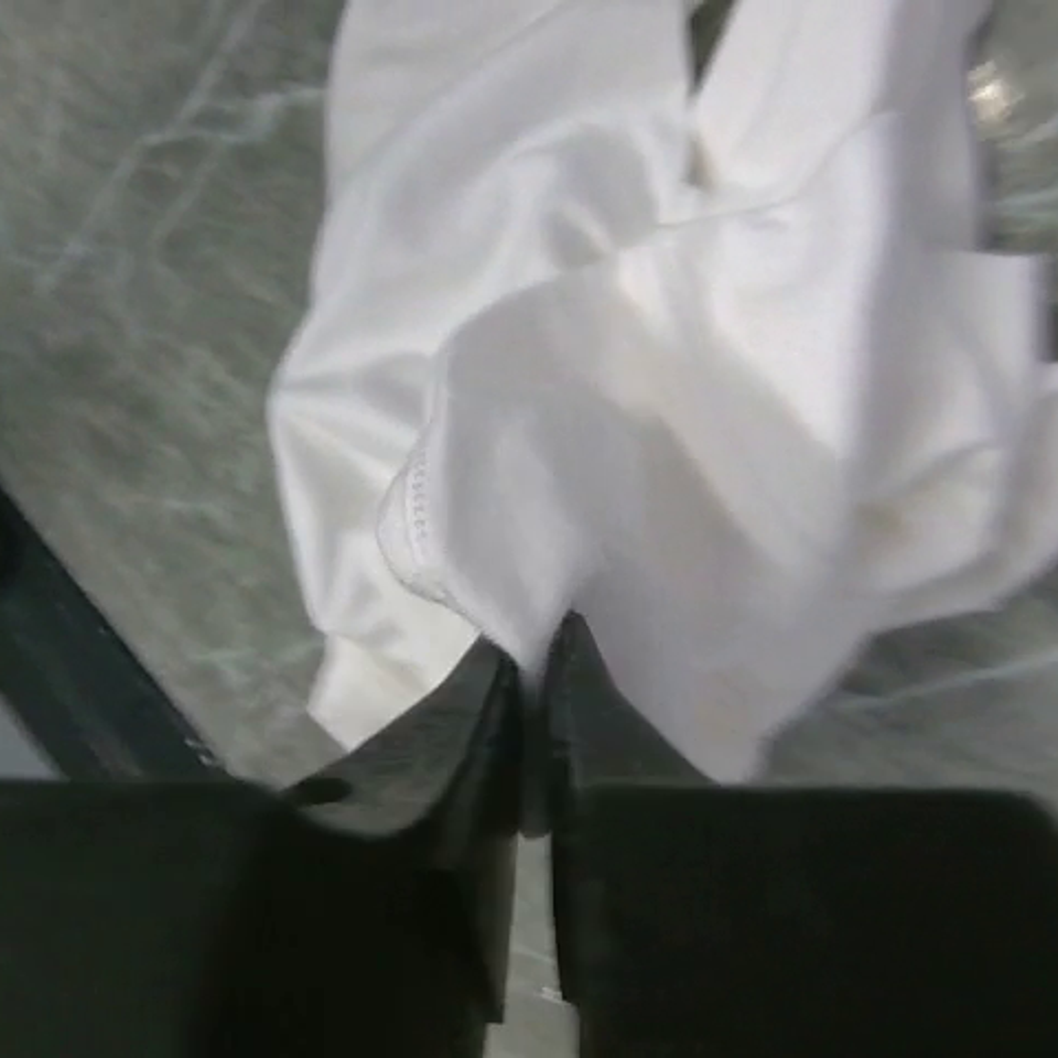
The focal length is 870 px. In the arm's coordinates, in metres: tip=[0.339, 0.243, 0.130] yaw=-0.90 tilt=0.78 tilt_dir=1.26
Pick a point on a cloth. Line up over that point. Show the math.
Cloth: pixel (668, 358)
Going straight down, the gripper lands at: (752, 500)
Offset right in the picture: about 0.005 m (as if seen from straight overhead; perspective puts the point's pixel left of the landing spot)
Offset up in the picture: about 0.045 m
Picture right, in the arm's axes = (cos(yaw), sin(yaw)) = (cos(-0.90), sin(-0.90)) = (0.622, -0.783)
Picture up, in the arm's axes = (-sin(yaw), cos(yaw)) = (0.783, 0.622)
Move = offset right * picture right + offset up * picture up = 0.005 * (0.622, -0.783) + 0.045 * (0.783, 0.622) = (0.038, 0.024) m
New position = tip + move = (0.339, 0.243) + (0.038, 0.024) = (0.377, 0.267) m
Distance to move = sqrt(0.038^2 + 0.024^2) = 0.045 m
Lined up already (within 0.02 m)? 0.045 >= 0.02, so no
